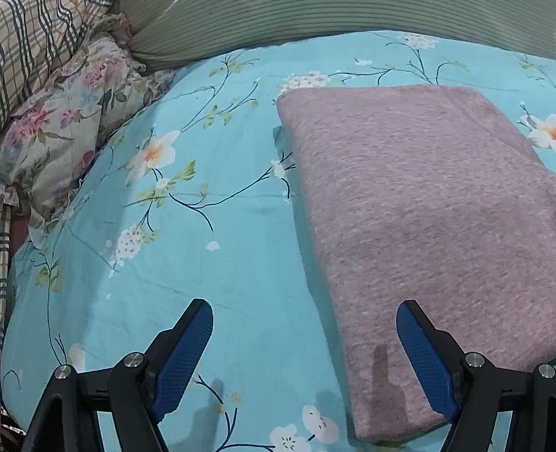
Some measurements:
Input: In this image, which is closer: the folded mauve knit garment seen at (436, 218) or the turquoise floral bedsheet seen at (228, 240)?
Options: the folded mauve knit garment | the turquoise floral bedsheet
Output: the folded mauve knit garment
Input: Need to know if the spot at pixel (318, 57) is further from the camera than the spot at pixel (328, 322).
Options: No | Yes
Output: Yes
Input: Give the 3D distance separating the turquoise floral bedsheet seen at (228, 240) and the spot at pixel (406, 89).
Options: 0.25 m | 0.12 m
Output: 0.25 m
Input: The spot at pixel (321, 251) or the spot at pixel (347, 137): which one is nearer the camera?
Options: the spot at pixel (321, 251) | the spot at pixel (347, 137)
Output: the spot at pixel (321, 251)
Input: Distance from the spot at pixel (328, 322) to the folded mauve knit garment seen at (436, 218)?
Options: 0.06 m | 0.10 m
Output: 0.10 m
